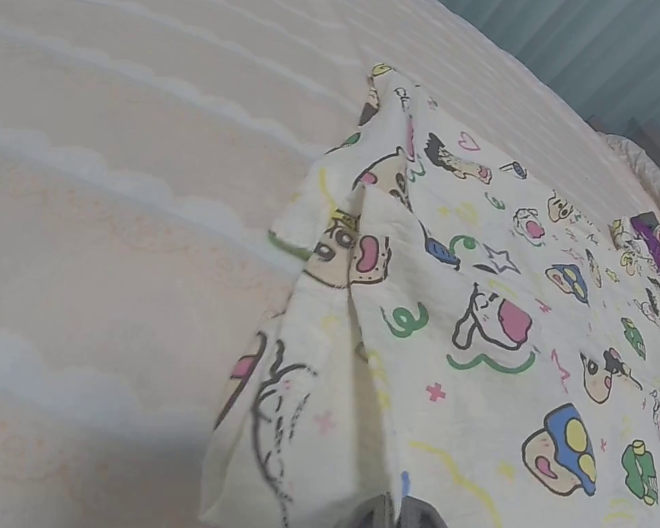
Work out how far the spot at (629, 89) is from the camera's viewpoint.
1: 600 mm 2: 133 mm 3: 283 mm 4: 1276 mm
4
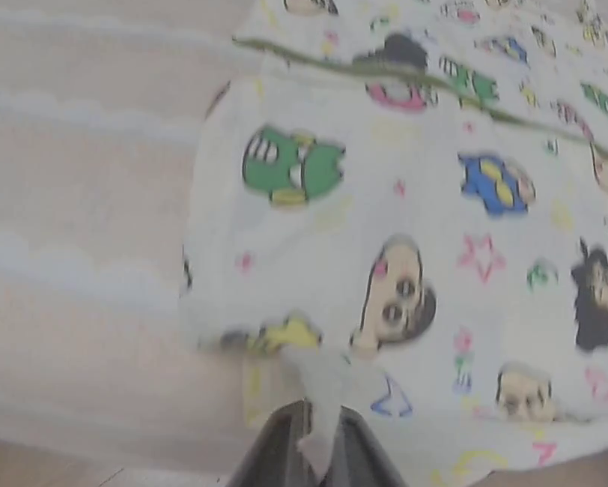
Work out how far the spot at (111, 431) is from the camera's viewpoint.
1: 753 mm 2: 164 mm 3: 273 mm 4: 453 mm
2
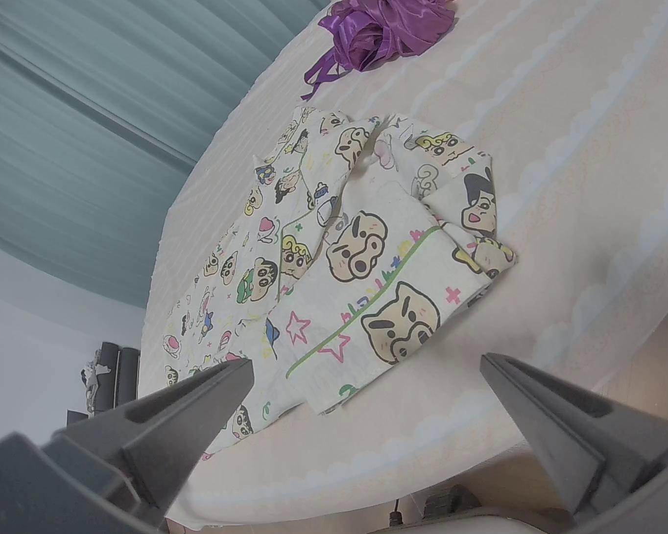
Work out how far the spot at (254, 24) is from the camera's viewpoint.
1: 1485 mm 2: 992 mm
2
